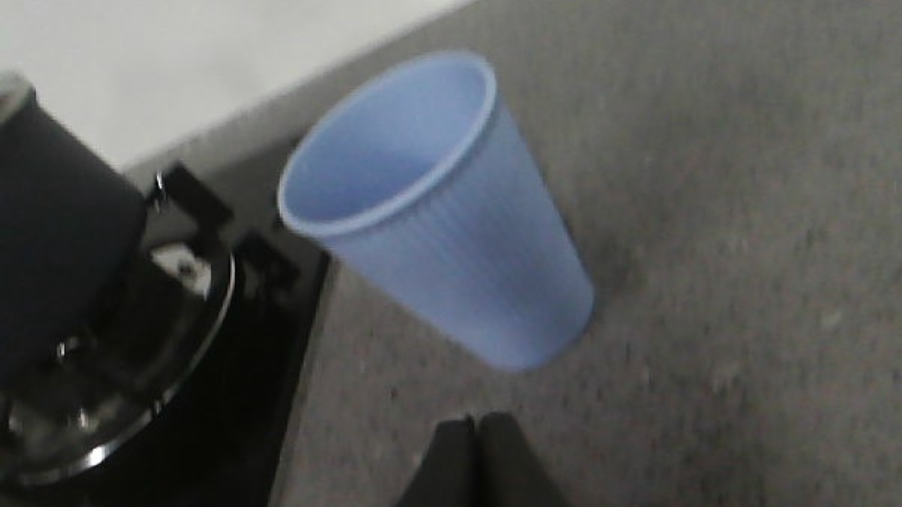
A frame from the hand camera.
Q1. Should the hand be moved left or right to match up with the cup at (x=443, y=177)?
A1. Left.

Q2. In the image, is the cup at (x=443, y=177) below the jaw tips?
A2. No.

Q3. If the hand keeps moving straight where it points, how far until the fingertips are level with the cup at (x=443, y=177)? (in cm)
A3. 9.9 centimetres.

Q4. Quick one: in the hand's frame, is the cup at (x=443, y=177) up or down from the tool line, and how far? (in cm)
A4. Up 2.4 centimetres.

